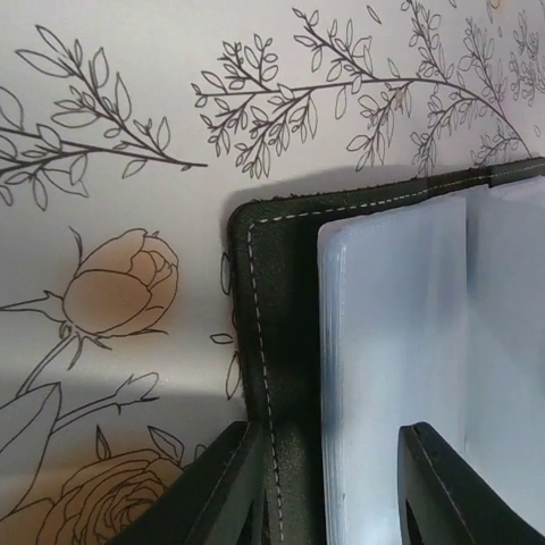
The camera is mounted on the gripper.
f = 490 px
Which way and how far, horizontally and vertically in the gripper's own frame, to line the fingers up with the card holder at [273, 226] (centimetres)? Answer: 1.2 centimetres to the left, then 4.0 centimetres up
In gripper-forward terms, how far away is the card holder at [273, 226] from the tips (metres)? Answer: around 0.017 metres
